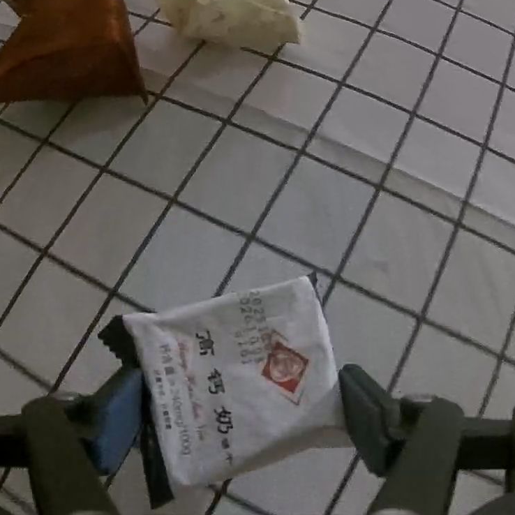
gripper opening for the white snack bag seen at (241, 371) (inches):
2
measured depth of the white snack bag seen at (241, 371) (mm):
131
